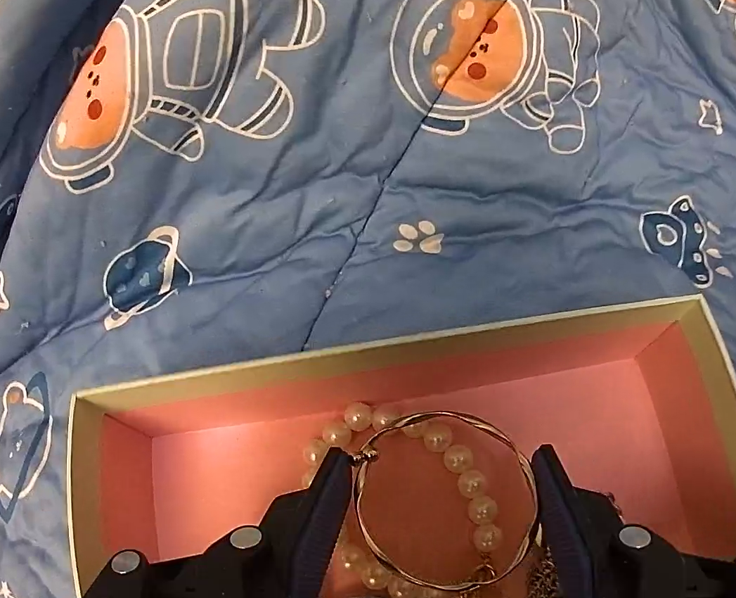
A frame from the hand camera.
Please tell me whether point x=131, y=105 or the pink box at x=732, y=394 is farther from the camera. Point x=131, y=105 is deeper.
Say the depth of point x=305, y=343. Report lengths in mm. Point x=305, y=343 sits about 161 millimetres away.
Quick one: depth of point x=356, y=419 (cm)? Its depth is about 13.9 centimetres.
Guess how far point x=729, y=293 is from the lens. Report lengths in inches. 6.3 inches.
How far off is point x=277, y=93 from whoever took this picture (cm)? The depth is 13.8 centimetres.
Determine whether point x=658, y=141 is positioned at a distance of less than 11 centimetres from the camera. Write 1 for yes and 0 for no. 0
